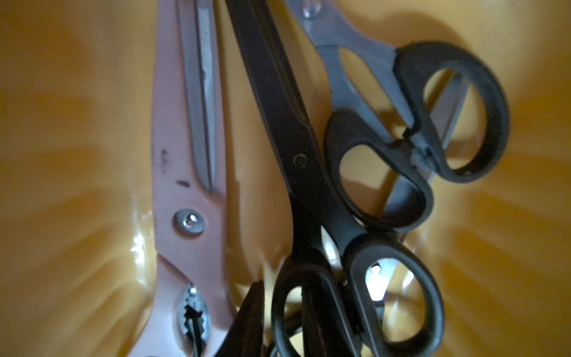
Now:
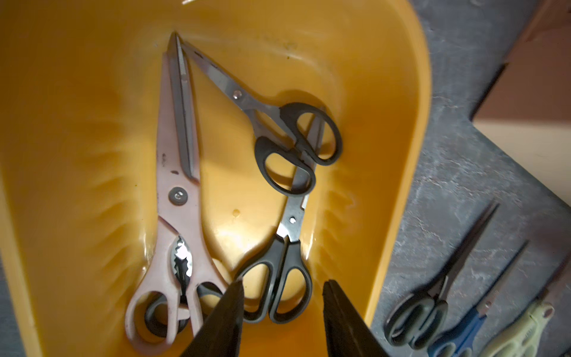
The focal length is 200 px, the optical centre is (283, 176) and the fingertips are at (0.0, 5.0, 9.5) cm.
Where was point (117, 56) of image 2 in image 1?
out of view
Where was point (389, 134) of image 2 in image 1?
out of view
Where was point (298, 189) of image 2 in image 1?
[392, 217]
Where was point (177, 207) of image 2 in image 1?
[188, 241]
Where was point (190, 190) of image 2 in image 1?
[209, 214]
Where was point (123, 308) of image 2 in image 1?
out of view
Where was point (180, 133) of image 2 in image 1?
[194, 111]
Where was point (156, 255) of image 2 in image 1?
[156, 310]
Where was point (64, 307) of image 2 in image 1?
out of view
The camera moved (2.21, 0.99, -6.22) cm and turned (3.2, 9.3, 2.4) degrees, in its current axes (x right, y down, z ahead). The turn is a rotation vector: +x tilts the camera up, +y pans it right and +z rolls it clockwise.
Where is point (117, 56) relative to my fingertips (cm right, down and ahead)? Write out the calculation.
In image 1: out of view, so can't triangulate
Depth ≈ 10.3 cm
Right of the camera ≈ -8.6 cm
Down from the camera ≈ -5.8 cm
Offset = (right, down, depth) − fingertips = (-8.6, -5.8, 10.3) − (0.0, 5.0, 9.5) = (-8.6, -10.8, 0.8) cm
Between the fingers? no
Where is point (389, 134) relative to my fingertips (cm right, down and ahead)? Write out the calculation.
In image 1: out of view, so can't triangulate
Depth ≈ 10.5 cm
Right of the camera = (x − centre x) × depth / focal length = (389 − 283) × 10.5 / 200 = 5.6 cm
Down from the camera = (y − centre y) × depth / focal length = (134 − 176) × 10.5 / 200 = -2.2 cm
Offset = (right, down, depth) − fingertips = (5.6, -2.2, 10.5) − (0.0, 5.0, 9.5) = (5.6, -7.2, 1.0) cm
Between the fingers? no
